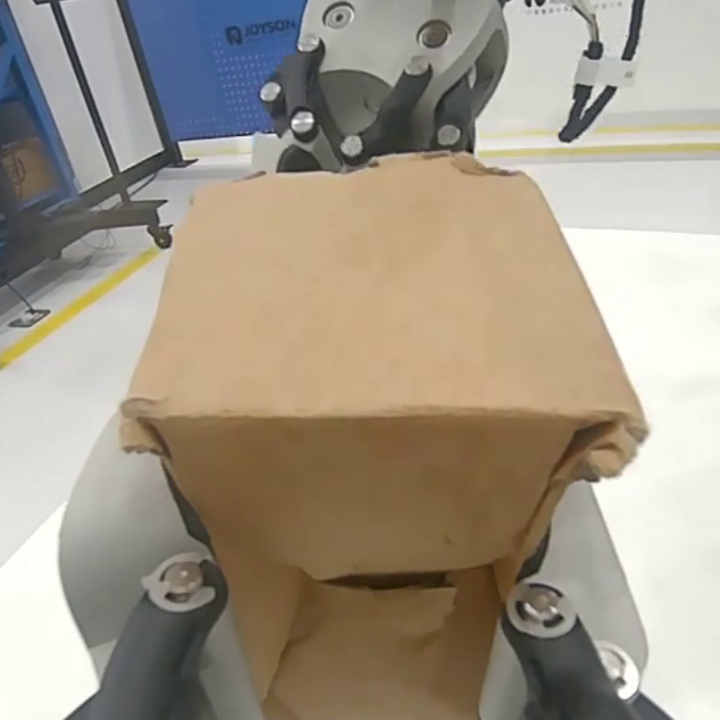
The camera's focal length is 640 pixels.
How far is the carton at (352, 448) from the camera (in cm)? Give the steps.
Real size ≈ 6.4 cm
Edges: (205, 522), (604, 323)
Size in pixels = sqrt((604 - 205)^2 + (522 - 323)^2) = 446 px
Depth = focal length * real size / size in pixels = 640 * 6.4 / 446 = 9.2 cm
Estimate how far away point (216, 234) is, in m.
0.102
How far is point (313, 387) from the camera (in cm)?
7.8
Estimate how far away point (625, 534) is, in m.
0.384
